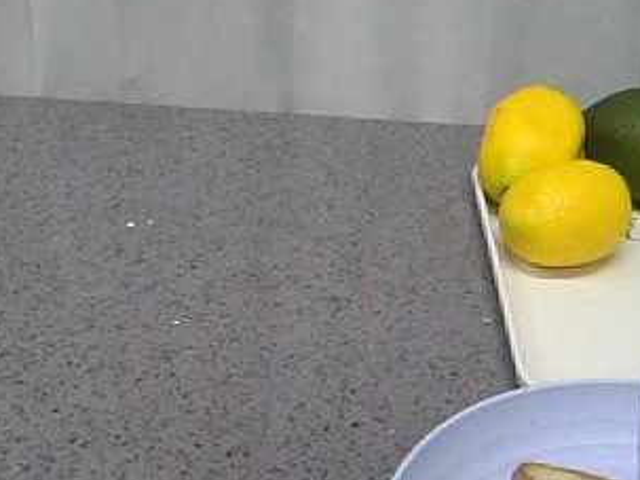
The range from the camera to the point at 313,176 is 26 inches.
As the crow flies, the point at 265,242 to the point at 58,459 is 8 inches.
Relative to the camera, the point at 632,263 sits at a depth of 23 inches.
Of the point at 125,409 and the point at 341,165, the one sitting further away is the point at 341,165.
